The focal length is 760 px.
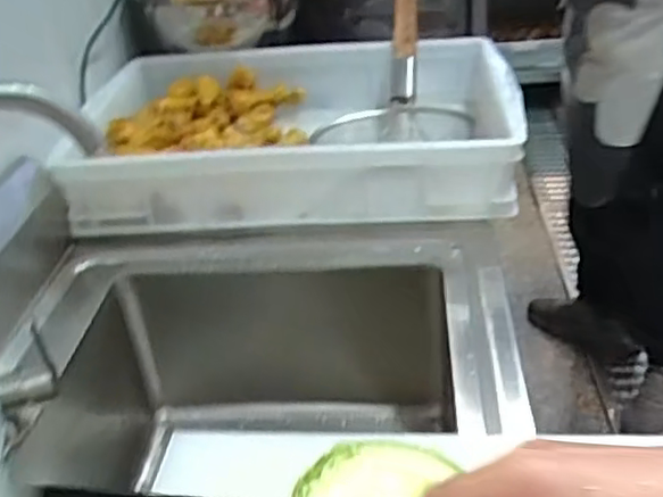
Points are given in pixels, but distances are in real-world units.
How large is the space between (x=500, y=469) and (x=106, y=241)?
0.832m

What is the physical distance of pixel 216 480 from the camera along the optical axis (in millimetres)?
674

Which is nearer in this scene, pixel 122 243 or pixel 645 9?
pixel 122 243

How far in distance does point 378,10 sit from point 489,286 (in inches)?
60.96

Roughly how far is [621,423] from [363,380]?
95.0cm

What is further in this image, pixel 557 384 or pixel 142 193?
pixel 557 384

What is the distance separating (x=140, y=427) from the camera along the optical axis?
3.563 ft

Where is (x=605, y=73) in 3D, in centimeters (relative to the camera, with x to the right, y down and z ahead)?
(50.7, -32.4, 139.9)

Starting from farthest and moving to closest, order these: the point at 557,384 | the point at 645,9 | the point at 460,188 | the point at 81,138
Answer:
the point at 557,384 > the point at 645,9 > the point at 460,188 > the point at 81,138

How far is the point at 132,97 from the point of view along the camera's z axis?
4.392 ft

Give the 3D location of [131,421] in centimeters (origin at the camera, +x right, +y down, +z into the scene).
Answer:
(-28.5, 24.6, 108.7)

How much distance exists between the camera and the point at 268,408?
1.065 meters

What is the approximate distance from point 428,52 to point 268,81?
0.941 ft

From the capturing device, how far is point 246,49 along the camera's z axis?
1.344 meters

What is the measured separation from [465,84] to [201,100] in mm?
440

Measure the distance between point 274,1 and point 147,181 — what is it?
539mm

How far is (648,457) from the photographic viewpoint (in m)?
0.303

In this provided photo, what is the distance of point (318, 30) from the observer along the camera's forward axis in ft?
7.280

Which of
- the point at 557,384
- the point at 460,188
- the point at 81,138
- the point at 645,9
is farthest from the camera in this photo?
the point at 557,384

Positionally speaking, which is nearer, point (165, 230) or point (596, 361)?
point (165, 230)

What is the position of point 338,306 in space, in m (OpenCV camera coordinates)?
(0.009, 0.075, 0.985)

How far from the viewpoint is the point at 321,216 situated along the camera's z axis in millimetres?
1004

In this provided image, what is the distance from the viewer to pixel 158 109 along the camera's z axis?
1188mm
